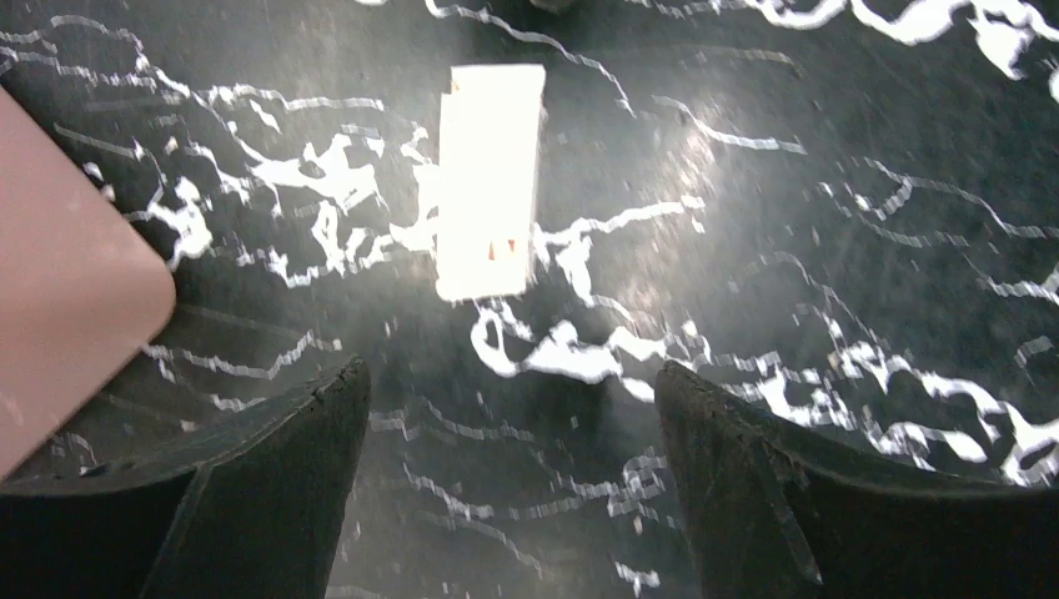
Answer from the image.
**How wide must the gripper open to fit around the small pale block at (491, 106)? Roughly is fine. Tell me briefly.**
Something like 3 centimetres.

